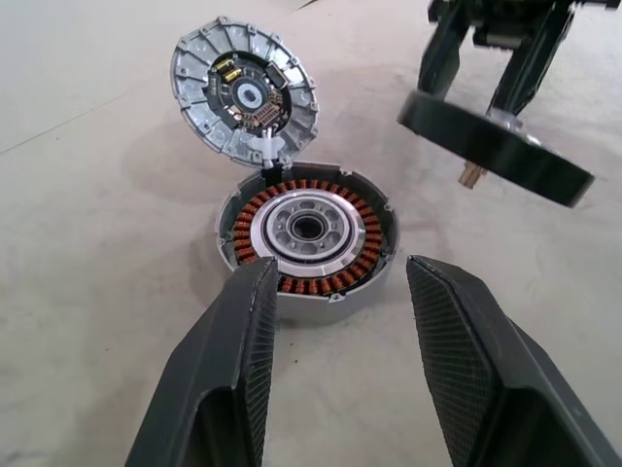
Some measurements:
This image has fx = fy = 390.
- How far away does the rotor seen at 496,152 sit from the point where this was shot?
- About 0.148 m from the camera.
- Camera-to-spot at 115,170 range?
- Close to 0.248 m.
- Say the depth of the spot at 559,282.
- Around 0.216 m.
